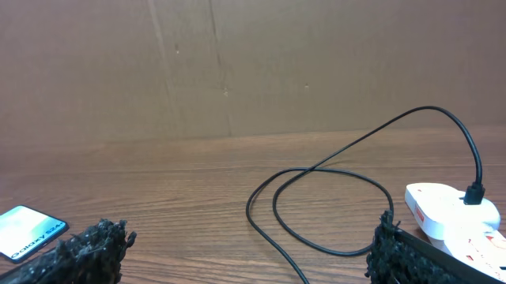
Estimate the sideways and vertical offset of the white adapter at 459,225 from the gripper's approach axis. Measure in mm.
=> The in-plane displacement from the gripper axis to the white adapter at 459,225 amounts to 216 millimeters to the right and 118 millimeters down.
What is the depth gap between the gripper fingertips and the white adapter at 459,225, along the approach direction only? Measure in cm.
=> Looks like 13.4 centimeters.
